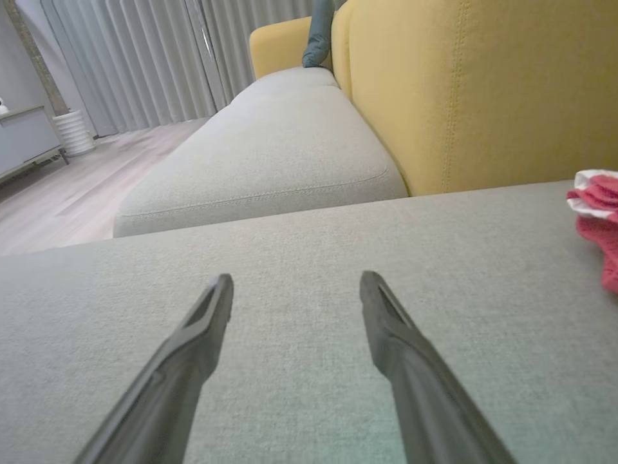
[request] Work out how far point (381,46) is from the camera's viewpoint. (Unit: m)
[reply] around 0.723 metres
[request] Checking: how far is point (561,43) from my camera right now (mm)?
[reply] around 386 millimetres
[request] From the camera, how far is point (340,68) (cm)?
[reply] around 163.3 centimetres
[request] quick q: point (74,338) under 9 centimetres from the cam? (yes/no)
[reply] no
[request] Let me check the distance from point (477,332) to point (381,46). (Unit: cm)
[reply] around 71.0 centimetres
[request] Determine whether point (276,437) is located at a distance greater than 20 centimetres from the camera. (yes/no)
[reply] no
